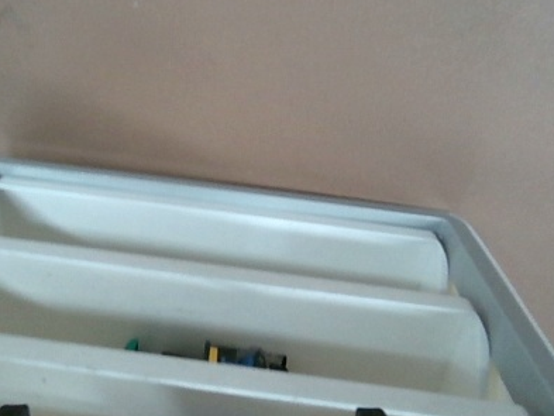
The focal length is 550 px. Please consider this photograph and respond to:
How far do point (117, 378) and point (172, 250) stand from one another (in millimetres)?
136

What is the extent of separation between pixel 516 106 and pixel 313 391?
195mm

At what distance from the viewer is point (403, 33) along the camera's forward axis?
0.28 m

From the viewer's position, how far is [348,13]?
0.910 ft

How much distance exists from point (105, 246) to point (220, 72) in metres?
0.12

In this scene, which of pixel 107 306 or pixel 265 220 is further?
pixel 265 220

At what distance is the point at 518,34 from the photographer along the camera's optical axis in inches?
11.00

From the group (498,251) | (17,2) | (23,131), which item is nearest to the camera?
(17,2)

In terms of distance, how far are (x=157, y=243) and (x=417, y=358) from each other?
15.1 cm

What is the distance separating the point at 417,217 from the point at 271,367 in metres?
0.12

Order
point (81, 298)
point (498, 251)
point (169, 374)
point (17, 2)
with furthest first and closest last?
point (498, 251) → point (17, 2) → point (81, 298) → point (169, 374)

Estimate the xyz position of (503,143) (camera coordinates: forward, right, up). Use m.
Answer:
(0.303, 0.120, 0.034)

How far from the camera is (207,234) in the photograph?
11.95 inches

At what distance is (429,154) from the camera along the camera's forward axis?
30.8 centimetres

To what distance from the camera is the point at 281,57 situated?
28.7 cm

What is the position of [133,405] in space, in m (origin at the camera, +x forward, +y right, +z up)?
(0.183, -0.050, -0.069)

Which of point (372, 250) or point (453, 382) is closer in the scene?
point (453, 382)

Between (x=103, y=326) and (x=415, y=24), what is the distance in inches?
8.36

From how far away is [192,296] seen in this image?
0.24 meters

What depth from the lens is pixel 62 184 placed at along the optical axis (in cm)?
30.2

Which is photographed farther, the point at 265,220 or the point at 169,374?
the point at 265,220

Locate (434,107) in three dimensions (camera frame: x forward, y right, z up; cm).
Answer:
(29.7, 8.2, 5.2)

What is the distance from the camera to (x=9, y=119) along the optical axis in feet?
1.00
